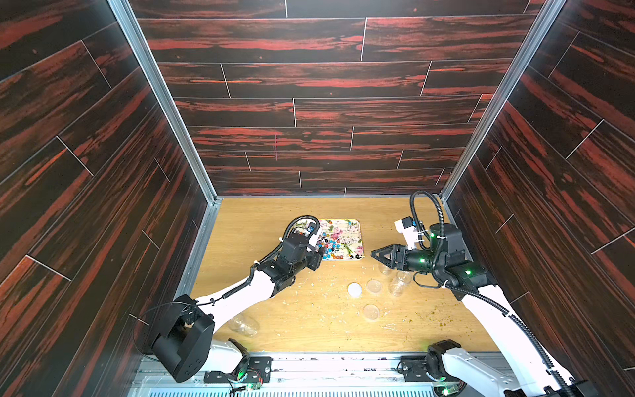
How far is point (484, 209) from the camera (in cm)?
96.9
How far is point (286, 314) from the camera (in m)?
0.867
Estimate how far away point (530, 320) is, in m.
0.767
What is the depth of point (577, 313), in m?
0.621
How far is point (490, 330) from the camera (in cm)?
46.9
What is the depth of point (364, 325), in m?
0.842
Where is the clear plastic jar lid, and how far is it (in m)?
(374, 286), 0.926 m
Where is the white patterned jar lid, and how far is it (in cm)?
(355, 290), 90.7 cm
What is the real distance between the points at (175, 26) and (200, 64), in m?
0.106
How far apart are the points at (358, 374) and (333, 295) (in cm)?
25.7
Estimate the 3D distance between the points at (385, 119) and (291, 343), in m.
0.871
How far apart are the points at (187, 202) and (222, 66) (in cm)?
55.1
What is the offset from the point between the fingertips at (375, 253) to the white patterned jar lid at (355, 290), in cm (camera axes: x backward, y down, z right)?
-18.7, 16.5, -3.1
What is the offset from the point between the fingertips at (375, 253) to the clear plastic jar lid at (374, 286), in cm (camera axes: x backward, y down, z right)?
-20.6, 15.6, 4.5
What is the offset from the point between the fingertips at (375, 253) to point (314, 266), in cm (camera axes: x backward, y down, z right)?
-4.0, 4.7, -18.3
